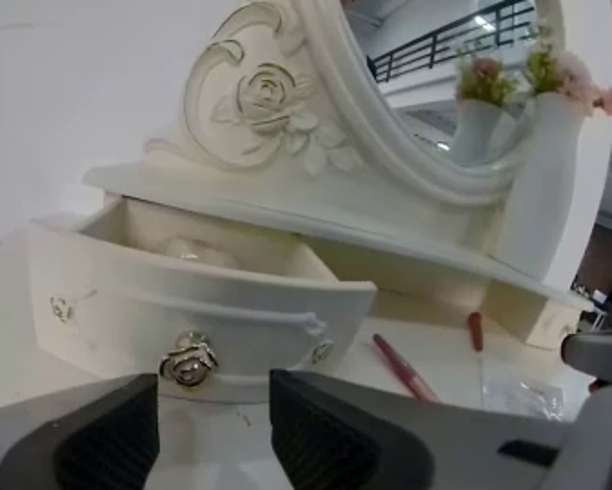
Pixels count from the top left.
Where in the image can you see a small drawer? <184, 302>
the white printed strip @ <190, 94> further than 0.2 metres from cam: This photo doesn't show any white printed strip.
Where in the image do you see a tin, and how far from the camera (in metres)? I don't see the tin anywhere in the frame.
